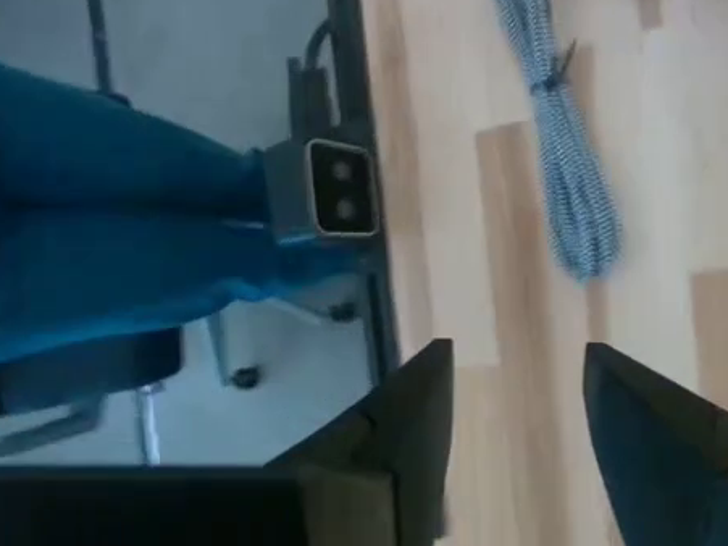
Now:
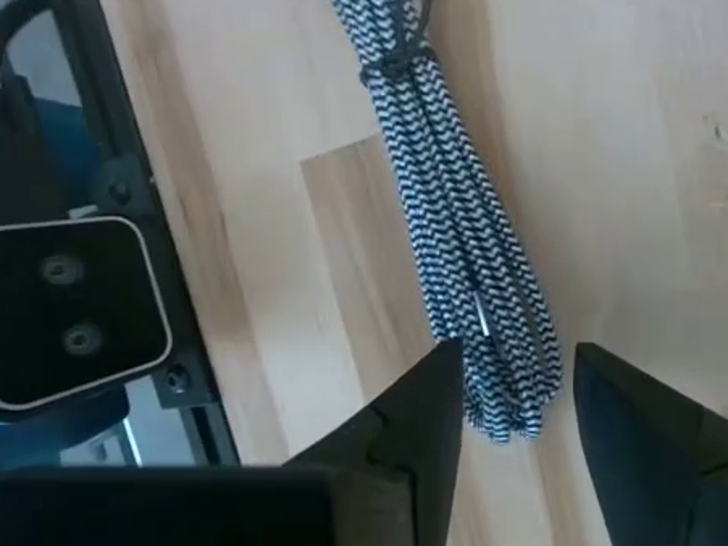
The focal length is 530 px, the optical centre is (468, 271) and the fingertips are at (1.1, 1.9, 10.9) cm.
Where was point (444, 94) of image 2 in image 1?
[571, 108]
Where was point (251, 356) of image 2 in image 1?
[417, 241]
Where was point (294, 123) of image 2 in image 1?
[474, 112]
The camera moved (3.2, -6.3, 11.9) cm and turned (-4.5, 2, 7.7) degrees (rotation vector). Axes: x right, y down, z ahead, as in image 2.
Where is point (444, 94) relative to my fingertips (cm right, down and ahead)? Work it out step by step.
In image 1: (571, 108)
Lens distortion: small
Without the rotation = (571, 108) rotated by (4.5, -2, -7.7) degrees = (529, 51)
Parallax in x = 529 - 444 = 85 px
Pixels from centre = 529 - 468 = 61 px
Depth = (focal length · move right - pixels from centre · move ahead) / parallax = (530 · 3.2 - 61 · 11.9) / 85 = (1696 - 725.9) / 85 = 970.1 / 85 = 11.4 cm
Right of the camera = (x - centre x) · depth / focal length = (444 - 468) · 11.4 / 530 = -0.5 cm
Down from the camera = (y - centre y) · depth / focal length = (94 - 271) · 11.4 / 530 = -3.8 cm
From the fingertips = (right, down, depth) - fingertips = (-0.5, -3.8, 11.4) - (1.1, 1.9, 10.9) = (-1.6, -5.7, 0.5) cm
If I closed now, would that point be between the fingertips? no
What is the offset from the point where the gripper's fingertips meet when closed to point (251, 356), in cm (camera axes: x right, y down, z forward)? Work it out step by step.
In image 1: (417, 241)
Lens distortion: small
Without the rotation = (417, 241) rotated by (4.5, -2, -7.7) degrees = (391, 207)
Parallax in y = 207 - 356 = -149 px
Pixels from centre = 207 - 271 = -64 px
Depth = (focal length · move down - pixels from centre · move ahead) / parallax = (530 · (-6.3) - (-64) · 11.9) / (-149) = (-3339 - (-761.6)) / (-149) = -2577.4 / (-149) = 17.3 cm
Right of the camera = (x - centre x) · depth / focal length = (251 - 468) · 17.3 / 530 = -7.1 cm
Down from the camera = (y - centre y) · depth / focal length = (356 - 271) · 17.3 / 530 = 2.8 cm
From the fingertips = (right, down, depth) - fingertips = (-7.1, 2.8, 17.3) - (1.1, 1.9, 10.9) = (-8.2, 0.9, 6.4) cm
If I closed now, would that point be between the fingertips? no
